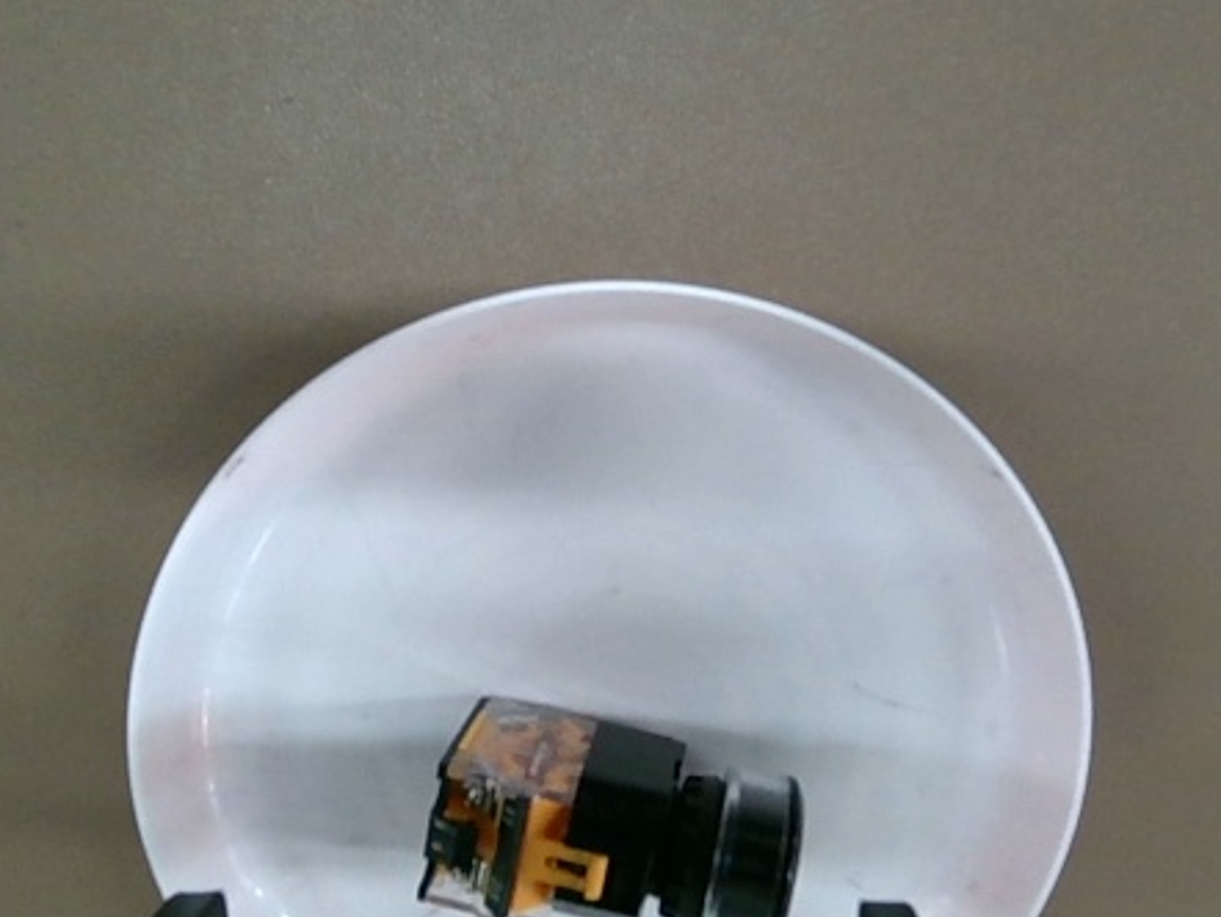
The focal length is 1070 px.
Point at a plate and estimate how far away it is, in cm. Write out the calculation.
Pixel: (661, 506)
Edges: (131, 720), (1089, 720)
Apparent size = 1089 − 131 = 958 px
Physical size ≈ 18.2 cm
Distance from the camera = focal length × physical size ÷ apparent size = 1070 × 18.2 ÷ 958 = 20.3 cm
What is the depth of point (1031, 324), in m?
0.205
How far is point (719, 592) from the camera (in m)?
0.216
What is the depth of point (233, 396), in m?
0.201
